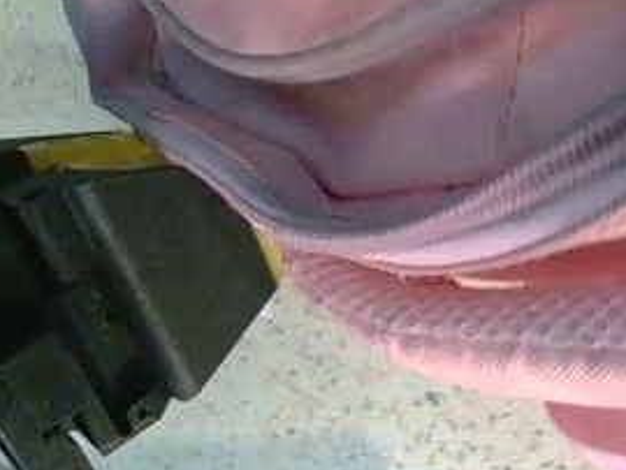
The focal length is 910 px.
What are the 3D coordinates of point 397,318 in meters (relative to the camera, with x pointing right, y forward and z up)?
(0.015, 0.164, -0.015)

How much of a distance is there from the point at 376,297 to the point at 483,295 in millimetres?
26

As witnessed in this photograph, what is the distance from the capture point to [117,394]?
0.216 metres

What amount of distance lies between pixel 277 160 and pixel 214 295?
5.3 cm

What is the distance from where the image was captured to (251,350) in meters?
0.311

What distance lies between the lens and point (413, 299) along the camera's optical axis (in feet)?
0.534

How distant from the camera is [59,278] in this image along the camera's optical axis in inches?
8.35

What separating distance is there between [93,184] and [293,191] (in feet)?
0.170

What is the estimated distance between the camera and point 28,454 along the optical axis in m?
0.200

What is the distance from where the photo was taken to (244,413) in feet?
1.049

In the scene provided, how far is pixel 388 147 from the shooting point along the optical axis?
0.173m

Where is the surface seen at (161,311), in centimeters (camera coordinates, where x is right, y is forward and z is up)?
(-3.3, 21.6, -1.7)

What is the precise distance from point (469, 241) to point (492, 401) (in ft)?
0.329

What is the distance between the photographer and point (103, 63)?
0.224 meters

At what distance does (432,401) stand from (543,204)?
0.126 m

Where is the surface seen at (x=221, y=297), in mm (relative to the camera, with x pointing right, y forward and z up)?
(-21, 229, -15)

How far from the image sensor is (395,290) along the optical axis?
0.549ft
